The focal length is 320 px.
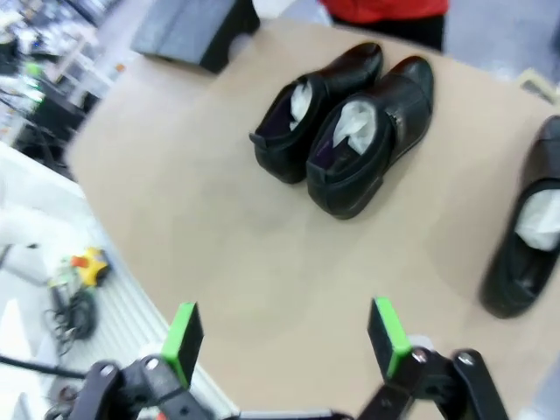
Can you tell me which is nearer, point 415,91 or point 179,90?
point 415,91

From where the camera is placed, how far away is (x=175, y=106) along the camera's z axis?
2.109 ft

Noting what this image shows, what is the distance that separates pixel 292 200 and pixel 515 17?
2006 mm

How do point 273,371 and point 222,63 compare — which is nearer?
point 273,371

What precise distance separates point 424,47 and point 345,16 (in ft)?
0.720

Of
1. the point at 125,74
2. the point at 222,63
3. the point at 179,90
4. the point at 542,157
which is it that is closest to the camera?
the point at 542,157

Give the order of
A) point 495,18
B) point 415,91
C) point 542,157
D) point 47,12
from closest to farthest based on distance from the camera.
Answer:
point 542,157
point 415,91
point 495,18
point 47,12

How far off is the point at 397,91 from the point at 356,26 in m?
0.448

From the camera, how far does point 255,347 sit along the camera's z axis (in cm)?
38.7

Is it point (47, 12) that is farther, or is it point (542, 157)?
point (47, 12)

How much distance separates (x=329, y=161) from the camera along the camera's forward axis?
1.170 feet

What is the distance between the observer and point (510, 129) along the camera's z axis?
1.093 feet

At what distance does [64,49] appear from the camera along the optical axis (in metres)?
3.349

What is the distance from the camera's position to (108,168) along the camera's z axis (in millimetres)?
681

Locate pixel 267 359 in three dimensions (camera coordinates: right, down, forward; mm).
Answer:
(-17, 182, 376)

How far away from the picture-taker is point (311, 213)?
0.420 metres

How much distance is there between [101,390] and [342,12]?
800 mm

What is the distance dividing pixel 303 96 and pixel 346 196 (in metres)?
0.152

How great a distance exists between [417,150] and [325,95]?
140 millimetres

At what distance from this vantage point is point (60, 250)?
775mm

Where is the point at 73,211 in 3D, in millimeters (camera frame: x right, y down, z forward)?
(-754, -19, 987)

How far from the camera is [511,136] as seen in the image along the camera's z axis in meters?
0.331

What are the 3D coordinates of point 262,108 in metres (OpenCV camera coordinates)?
(-0.030, -0.186, 0.525)
